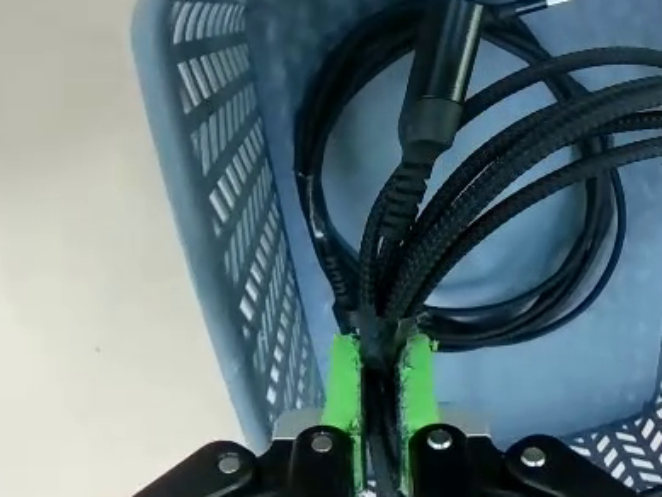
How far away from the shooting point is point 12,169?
0.281m

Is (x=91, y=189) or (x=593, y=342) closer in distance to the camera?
(x=91, y=189)

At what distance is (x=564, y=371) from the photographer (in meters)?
0.332

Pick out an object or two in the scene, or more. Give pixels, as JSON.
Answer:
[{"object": "coiled cable", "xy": [557, 193]}]

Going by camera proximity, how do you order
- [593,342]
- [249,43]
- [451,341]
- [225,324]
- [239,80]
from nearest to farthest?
1. [225,324]
2. [239,80]
3. [249,43]
4. [451,341]
5. [593,342]

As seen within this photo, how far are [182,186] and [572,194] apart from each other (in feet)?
0.673

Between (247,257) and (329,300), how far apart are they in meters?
0.108

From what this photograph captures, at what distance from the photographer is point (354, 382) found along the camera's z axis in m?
0.129

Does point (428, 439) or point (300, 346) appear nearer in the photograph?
point (428, 439)

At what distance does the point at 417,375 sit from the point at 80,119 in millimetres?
217

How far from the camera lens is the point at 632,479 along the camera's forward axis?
0.308 metres

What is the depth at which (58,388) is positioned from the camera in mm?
337

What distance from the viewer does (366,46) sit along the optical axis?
0.243 metres

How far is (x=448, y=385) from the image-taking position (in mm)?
332

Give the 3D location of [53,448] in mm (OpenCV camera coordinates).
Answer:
(-180, 130, 357)

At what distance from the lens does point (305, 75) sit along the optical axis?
0.260 m

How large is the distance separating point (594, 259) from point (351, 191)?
0.411ft

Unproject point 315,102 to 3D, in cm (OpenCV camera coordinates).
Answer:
(-0.7, -6.1, 25.3)
